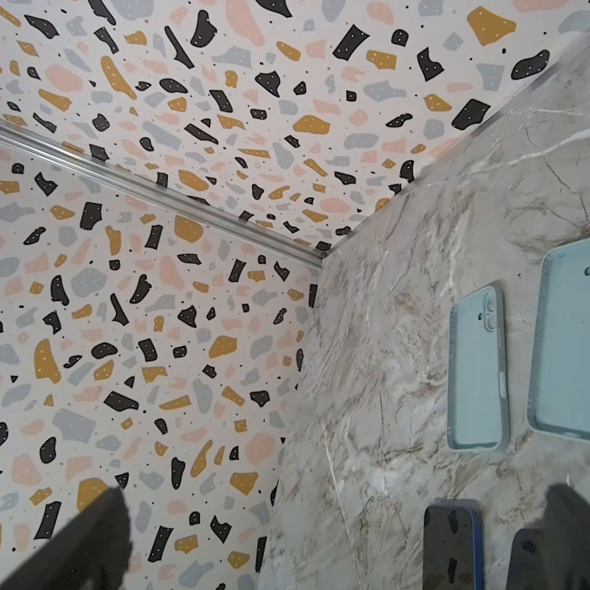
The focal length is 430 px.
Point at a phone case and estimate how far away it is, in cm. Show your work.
Location: (578, 337)
Edges: (573, 439), (580, 240)
Span in pixels = √((580 − 573)² + (439 − 240)²) = 199 px
Real span ≈ 15.1 cm
Depth = focal length × real span ÷ span in pixels = 430 × 15.1 ÷ 199 = 32.6 cm
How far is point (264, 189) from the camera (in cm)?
86.5
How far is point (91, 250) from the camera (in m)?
0.857
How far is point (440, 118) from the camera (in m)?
0.625
